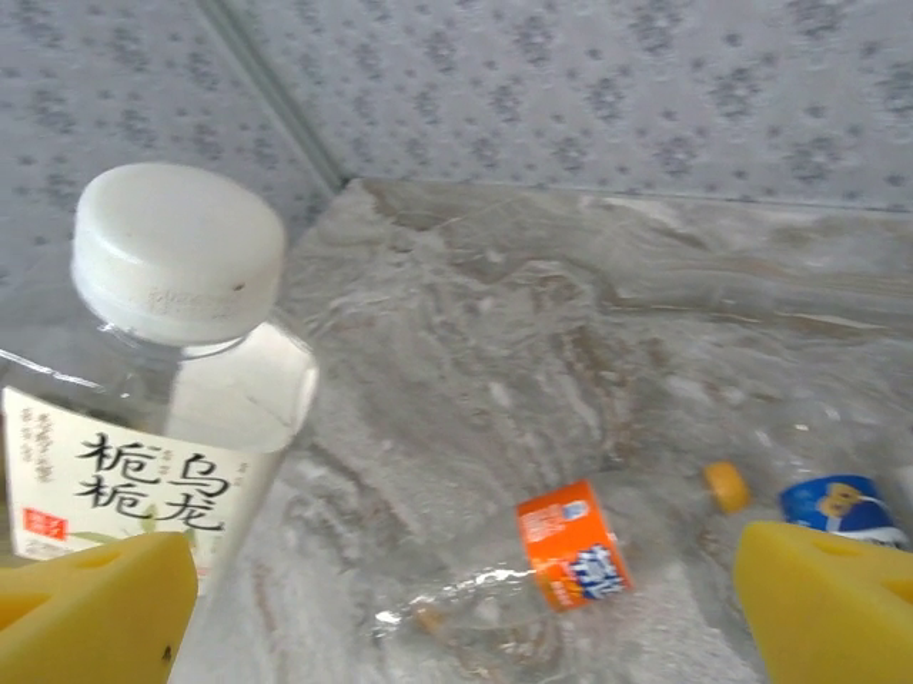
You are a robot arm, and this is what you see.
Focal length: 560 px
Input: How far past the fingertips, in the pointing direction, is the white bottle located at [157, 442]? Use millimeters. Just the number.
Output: 40
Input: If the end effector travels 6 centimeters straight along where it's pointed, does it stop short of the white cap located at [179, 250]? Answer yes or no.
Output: No.
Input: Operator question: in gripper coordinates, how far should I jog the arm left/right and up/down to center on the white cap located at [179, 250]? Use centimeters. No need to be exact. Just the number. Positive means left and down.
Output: 6, -4
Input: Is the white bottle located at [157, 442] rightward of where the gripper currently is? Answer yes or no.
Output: No.
